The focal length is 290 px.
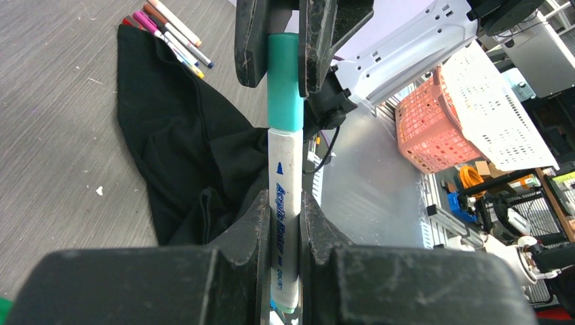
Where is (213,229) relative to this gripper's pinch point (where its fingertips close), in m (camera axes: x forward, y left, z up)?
(0.175, 0.080, -0.054)

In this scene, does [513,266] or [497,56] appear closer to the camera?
[513,266]

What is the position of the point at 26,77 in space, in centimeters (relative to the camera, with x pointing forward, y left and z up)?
(33.0, 29.7, 9.9)

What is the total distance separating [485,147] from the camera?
2.325ft

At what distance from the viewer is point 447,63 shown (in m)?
0.808

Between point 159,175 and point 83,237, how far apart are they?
10.1 centimetres

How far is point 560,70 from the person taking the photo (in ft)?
2.625

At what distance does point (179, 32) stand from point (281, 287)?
1.664ft

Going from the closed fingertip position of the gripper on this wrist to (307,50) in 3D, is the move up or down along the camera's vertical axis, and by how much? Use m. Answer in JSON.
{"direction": "up", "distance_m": 0.048}

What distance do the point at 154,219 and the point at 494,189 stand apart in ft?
12.923

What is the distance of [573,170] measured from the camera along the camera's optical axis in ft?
8.101

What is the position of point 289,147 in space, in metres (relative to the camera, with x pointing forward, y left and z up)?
(0.102, -0.001, 0.006)

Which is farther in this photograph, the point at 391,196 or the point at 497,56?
the point at 497,56

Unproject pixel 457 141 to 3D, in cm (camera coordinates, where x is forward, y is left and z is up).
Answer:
(72.5, -42.3, 5.6)

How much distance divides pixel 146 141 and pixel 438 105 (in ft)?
2.278

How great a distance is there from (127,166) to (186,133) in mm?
88

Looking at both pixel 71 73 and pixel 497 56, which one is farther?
pixel 497 56

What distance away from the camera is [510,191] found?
3.331m

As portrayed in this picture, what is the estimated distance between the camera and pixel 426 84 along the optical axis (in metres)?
0.844

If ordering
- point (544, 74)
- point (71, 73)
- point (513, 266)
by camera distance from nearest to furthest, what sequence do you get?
point (71, 73), point (513, 266), point (544, 74)

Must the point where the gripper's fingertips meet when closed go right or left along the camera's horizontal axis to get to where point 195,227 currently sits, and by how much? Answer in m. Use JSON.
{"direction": "left", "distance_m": 0.100}

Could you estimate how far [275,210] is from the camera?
0.374ft

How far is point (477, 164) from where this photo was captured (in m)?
3.566

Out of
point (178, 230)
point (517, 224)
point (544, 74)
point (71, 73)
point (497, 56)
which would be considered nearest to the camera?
point (178, 230)

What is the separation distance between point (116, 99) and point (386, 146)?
2.123 feet

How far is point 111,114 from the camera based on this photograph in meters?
0.372

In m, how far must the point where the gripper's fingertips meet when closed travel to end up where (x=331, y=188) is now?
0.439
